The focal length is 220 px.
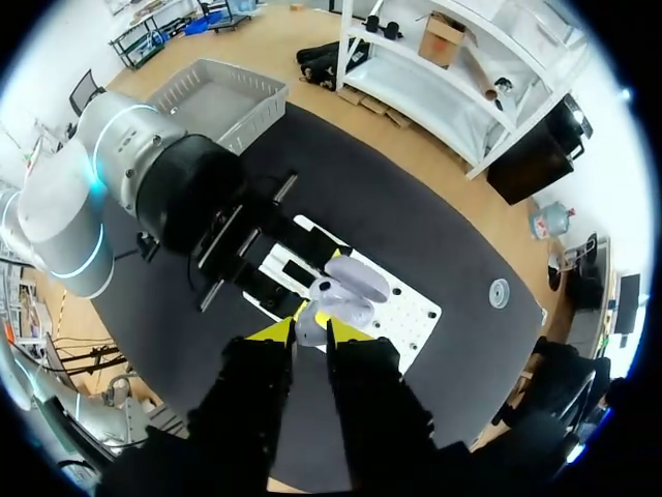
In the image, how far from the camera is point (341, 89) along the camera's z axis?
1315 millimetres

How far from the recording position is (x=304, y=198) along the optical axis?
0.362 metres

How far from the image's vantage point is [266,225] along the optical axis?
0.534 feet

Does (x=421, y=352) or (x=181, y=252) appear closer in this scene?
(x=181, y=252)

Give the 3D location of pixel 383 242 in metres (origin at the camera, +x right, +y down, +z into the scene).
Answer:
(0.107, 0.002, 0.351)

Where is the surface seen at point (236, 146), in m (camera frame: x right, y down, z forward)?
(-0.147, -0.170, 0.347)

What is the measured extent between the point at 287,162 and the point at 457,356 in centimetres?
48.8

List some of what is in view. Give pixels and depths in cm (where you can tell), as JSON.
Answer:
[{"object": "small pale earbud", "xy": [308, 329]}, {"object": "case", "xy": [354, 283], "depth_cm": 14.1}]

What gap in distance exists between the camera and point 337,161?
380mm

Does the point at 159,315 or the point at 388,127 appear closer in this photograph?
the point at 159,315

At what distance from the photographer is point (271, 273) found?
0.327m

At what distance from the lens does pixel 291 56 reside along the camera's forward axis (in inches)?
58.33

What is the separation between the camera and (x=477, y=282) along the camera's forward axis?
1.119 ft

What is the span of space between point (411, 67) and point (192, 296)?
1977mm

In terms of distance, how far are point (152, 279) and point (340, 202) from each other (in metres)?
0.375

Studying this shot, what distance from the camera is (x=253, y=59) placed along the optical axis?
1471 millimetres

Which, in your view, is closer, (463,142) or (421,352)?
(421,352)

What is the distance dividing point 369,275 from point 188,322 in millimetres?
327
